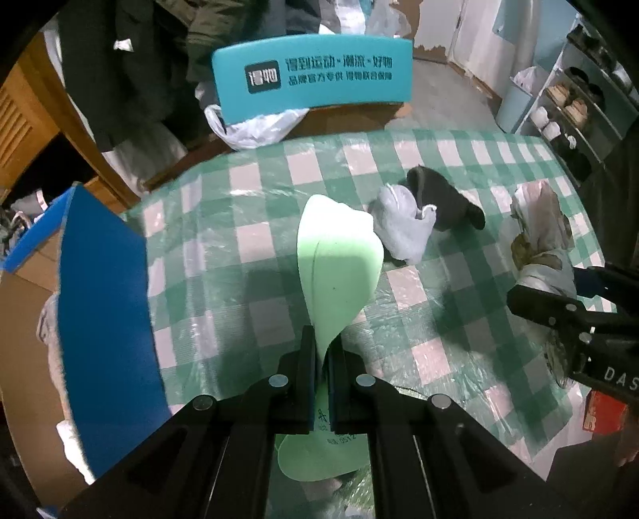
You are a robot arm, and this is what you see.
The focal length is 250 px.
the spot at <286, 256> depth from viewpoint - 0.21 metres
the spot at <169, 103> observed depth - 0.31 metres
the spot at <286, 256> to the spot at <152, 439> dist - 0.17 metres
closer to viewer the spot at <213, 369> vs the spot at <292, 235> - the spot at <213, 369>
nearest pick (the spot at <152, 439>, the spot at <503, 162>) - the spot at <152, 439>
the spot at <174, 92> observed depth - 0.30 metres
